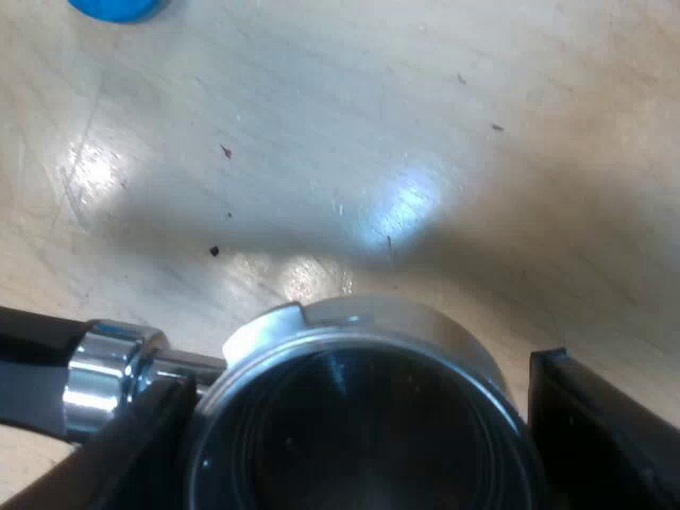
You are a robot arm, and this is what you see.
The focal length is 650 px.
[INFO] the holder near [362, 436] depth from viewpoint: 124 mm
[INFO] sensor-to-pixel [435, 28] distance: 227 mm
[INFO] pixel [435, 28] to the holder near [362, 436] dist: 157 mm
[INFO] pixel [100, 442] depth (from camera): 83 mm
[INFO] distance camera to pixel [465, 265]: 236 mm
[INFO] pixel [459, 487] distance to camera: 124 mm
[INFO] pixel [502, 183] distance from lens: 230 mm
